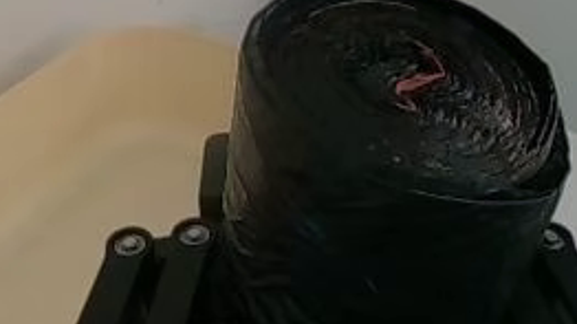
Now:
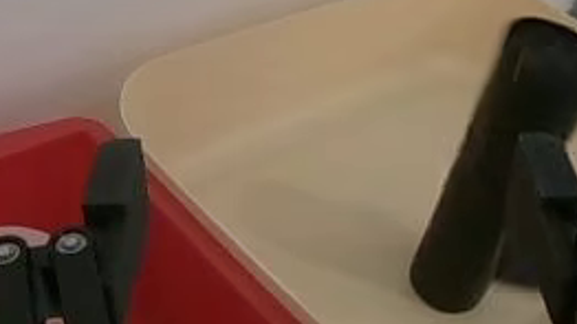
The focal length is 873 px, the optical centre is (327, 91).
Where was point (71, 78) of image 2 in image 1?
out of view
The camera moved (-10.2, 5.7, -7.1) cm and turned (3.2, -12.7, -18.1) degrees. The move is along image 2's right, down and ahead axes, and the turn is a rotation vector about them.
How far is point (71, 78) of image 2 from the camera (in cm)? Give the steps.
Same point in image 1: out of view, so can't triangulate
Estimated depth ~ 46.9 cm
